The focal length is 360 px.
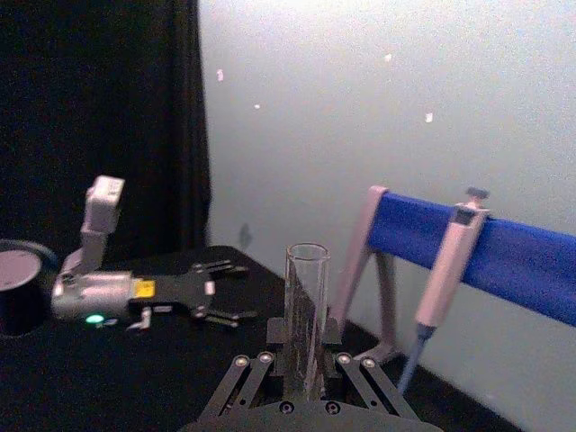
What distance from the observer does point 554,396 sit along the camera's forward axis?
1.322ft

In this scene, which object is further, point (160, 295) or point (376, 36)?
point (376, 36)

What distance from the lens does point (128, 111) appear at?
3.065ft

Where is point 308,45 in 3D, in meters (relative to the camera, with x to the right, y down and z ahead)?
(0.042, -0.318, 0.657)

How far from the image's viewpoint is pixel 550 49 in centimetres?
36.7

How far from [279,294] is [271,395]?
0.607 metres

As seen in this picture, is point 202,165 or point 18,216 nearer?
point 18,216

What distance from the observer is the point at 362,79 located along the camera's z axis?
567mm

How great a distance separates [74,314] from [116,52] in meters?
0.747

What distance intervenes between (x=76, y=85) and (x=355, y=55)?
681mm

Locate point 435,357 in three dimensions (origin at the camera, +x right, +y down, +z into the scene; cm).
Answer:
(21.9, 20.8, 51.8)

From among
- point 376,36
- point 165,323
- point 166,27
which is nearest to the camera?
point 376,36

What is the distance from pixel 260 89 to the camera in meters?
0.796

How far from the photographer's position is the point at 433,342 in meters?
0.518

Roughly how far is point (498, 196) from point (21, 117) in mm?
958

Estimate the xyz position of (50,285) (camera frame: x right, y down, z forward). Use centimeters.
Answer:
(-26.0, 7.7, 38.9)

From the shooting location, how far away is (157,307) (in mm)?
418

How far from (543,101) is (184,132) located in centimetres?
84.0

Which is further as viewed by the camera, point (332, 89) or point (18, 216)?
point (18, 216)

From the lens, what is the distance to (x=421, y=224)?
386 millimetres

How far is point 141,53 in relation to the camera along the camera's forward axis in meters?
0.924

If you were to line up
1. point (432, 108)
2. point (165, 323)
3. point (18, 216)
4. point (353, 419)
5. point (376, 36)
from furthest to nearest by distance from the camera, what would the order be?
1. point (18, 216)
2. point (165, 323)
3. point (376, 36)
4. point (432, 108)
5. point (353, 419)

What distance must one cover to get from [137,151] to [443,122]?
798 millimetres
